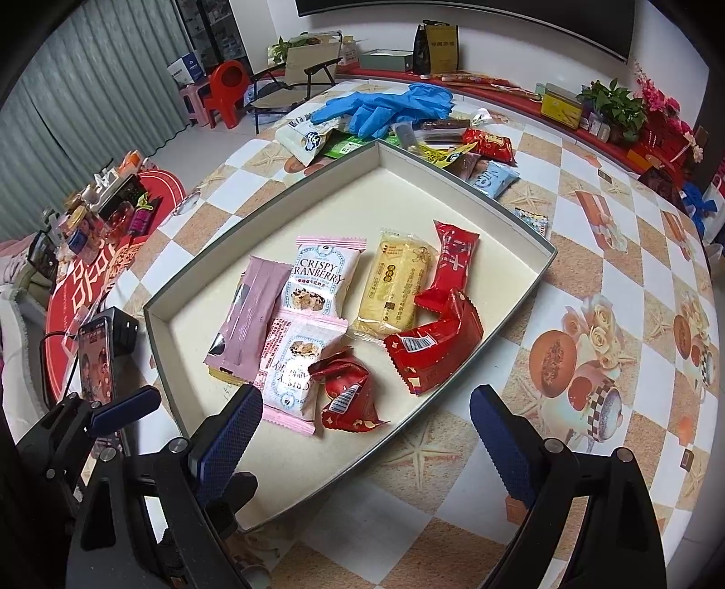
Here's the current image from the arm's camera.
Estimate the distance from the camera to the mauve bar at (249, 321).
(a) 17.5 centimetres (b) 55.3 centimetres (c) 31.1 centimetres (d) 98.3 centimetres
(a)

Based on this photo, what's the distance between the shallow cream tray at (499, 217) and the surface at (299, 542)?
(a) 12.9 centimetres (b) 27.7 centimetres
(b)

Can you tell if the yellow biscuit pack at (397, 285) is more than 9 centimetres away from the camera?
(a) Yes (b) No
(a)

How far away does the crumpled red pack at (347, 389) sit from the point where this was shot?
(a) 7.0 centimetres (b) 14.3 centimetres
(b)

